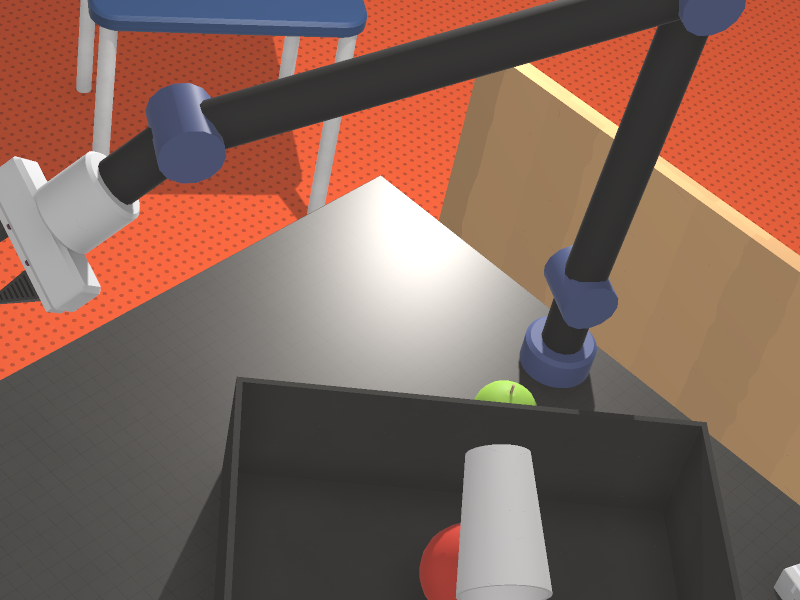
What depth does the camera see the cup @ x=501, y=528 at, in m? 1.29m
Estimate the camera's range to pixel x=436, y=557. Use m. 1.36m
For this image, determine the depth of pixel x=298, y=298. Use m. 1.63m
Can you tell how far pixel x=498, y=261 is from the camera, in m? 1.93m
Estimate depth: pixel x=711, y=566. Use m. 1.38m
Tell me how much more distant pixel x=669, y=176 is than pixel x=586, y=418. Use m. 0.27m
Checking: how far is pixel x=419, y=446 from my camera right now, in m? 1.45m
